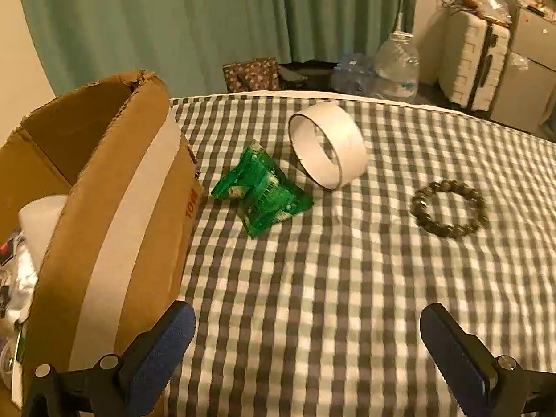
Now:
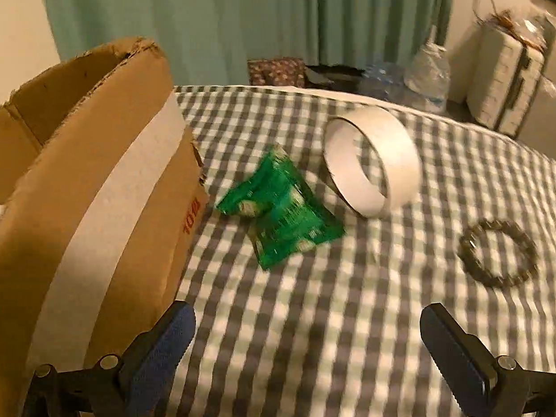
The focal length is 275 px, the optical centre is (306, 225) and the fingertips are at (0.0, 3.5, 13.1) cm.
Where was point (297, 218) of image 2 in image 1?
[275, 195]
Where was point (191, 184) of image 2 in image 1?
[189, 179]
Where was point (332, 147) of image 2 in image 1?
[297, 138]
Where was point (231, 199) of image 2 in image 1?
[222, 187]
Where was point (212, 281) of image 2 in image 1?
[212, 252]
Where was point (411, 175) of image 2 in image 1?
[359, 153]
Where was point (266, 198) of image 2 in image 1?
[249, 182]
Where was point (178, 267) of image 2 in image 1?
[185, 246]
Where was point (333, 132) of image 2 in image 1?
[296, 126]
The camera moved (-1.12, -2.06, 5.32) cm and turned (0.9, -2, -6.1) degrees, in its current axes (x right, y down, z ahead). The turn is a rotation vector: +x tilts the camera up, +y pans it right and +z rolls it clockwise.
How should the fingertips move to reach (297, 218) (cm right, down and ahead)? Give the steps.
Match in image 1: (275, 195)
Lens distortion: small
With the camera's turn undone = (275, 195) rotated by (-0.9, 2, 6.1) degrees = (288, 197)
Disparity in y = 197 - 218 = -21 px
Pixels from centre = 197 - 225 = -28 px
Depth = (focal length * move down - pixels from centre * move ahead) / disparity = (275 * (-2.06) - (-28) * 5.32) / (-21) = (-566.5 - (-148.96)) / (-21) = -417.54 / (-21) = 19.9 cm
Right of the camera = (x - centre x) * depth / focal length = (297 - 306) * 19.9 / 275 = -0.7 cm
Down from the camera = (y - centre y) * depth / focal length = (218 - 225) * 19.9 / 275 = -0.5 cm
Offset = (right, down, depth) - fingertips = (-0.7, -0.5, 19.9) - (0.0, 3.5, 13.1) = (-0.7, -4.0, 6.8) cm
Between the fingers? no
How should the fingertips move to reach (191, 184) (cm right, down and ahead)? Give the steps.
Match in image 1: (189, 179)
Lens distortion: too large to triangulate
Depth by eye ≈ 17.3 cm
Right of the camera ≈ -7.8 cm
Down from the camera ≈ -2.8 cm
Offset = (right, down, depth) - fingertips = (-7.8, -2.8, 17.3) - (0.0, 3.5, 13.1) = (-7.8, -6.3, 4.2) cm
Between the fingers? no
